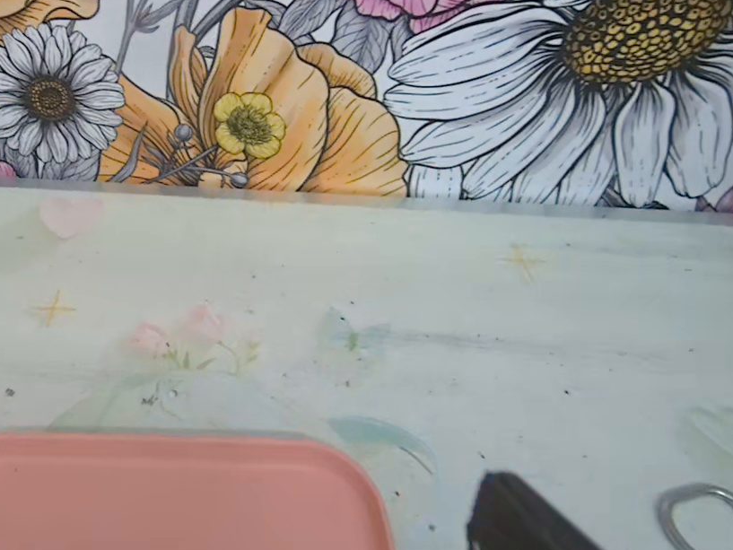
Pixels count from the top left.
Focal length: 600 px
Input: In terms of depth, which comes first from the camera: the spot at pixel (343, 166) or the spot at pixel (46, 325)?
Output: spot at pixel (46, 325)
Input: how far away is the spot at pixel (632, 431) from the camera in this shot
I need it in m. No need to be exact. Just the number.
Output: 0.41
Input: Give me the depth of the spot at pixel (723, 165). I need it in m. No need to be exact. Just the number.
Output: 0.59
